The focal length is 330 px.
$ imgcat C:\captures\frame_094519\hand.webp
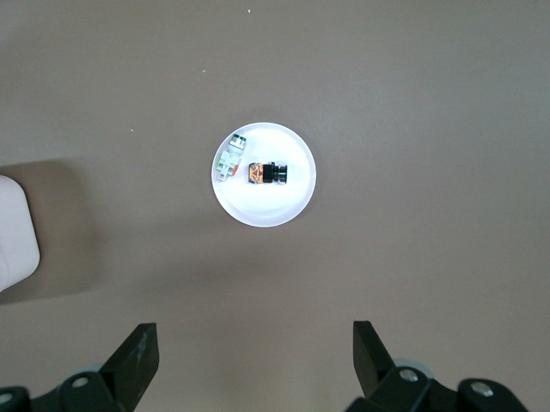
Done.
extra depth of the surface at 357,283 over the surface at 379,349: 50.4 centimeters
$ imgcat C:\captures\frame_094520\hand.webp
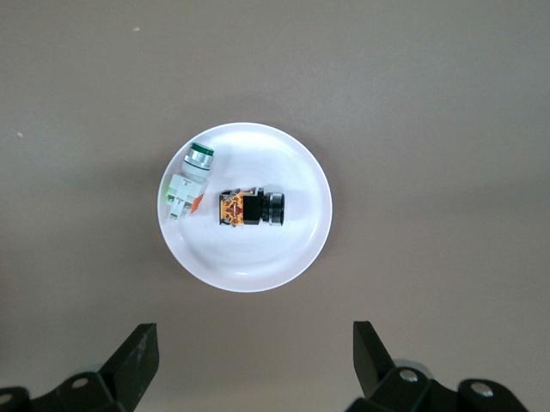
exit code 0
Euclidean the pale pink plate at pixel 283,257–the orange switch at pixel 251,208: 7.6 centimeters
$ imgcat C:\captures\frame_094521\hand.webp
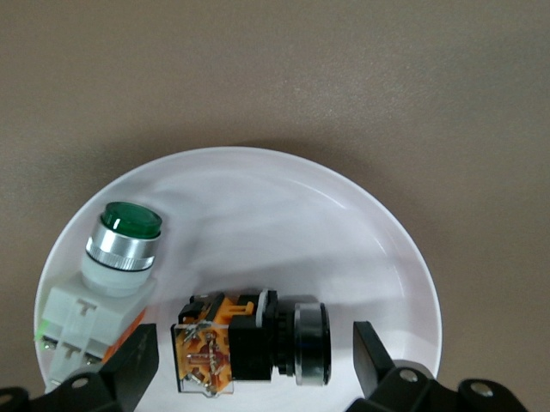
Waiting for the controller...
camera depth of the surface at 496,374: 17.3 centimeters
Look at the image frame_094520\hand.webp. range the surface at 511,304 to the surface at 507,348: 6.1 centimeters
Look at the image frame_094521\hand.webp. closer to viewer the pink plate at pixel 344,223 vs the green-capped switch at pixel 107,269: The green-capped switch
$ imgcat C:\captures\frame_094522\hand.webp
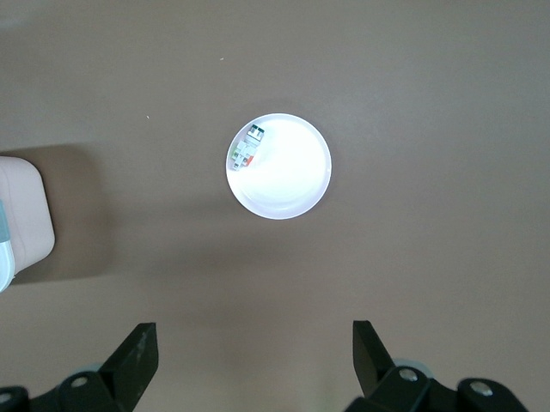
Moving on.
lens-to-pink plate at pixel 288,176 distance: 59.8 centimeters
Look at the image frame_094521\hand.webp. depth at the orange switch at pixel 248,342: 13.8 centimeters
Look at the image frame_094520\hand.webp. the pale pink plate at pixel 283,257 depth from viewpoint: 37.8 centimeters
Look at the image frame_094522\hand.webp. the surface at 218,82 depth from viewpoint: 57.8 centimeters
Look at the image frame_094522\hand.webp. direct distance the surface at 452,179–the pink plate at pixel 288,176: 29.1 centimeters
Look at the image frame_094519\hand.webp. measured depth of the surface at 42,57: 58.2 centimeters
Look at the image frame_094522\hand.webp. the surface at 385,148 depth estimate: 58.4 centimeters
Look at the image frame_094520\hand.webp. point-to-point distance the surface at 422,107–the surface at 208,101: 22.2 centimeters
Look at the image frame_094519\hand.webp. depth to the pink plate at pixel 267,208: 61.0 centimeters
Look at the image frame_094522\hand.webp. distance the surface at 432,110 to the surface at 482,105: 8.6 centimeters
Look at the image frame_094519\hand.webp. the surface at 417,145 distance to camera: 59.1 centimeters
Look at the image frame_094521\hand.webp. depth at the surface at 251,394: 17.6 centimeters
